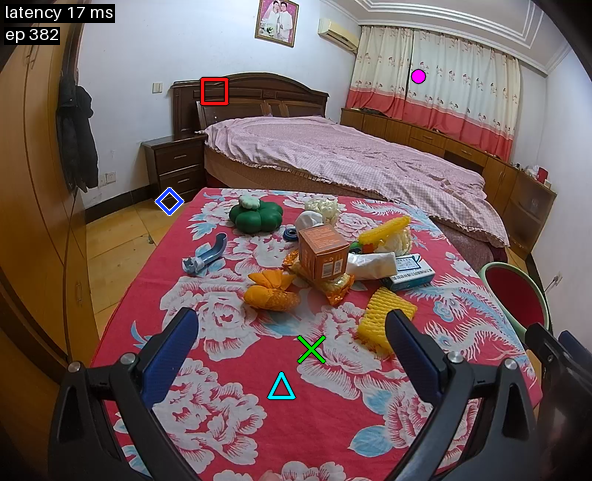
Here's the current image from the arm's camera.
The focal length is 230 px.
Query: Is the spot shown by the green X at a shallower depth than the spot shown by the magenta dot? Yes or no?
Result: yes
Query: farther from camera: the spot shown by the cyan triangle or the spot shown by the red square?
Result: The spot shown by the red square, it's more distant.
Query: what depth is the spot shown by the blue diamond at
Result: Somewhere near 153.6cm.
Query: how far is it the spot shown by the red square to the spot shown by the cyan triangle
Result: The distance is about 219.1cm.
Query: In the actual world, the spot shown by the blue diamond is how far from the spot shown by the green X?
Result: My estimate is 169.2cm.
